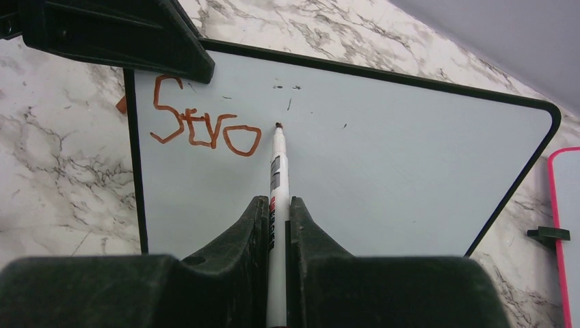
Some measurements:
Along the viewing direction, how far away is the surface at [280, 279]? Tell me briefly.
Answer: The depth is 10.9 cm.
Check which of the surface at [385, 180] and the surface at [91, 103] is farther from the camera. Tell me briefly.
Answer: The surface at [91, 103], by depth.
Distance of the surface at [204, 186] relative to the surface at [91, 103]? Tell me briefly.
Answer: Just about 22.0 cm.
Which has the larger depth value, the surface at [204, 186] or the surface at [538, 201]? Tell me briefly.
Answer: That's the surface at [538, 201].
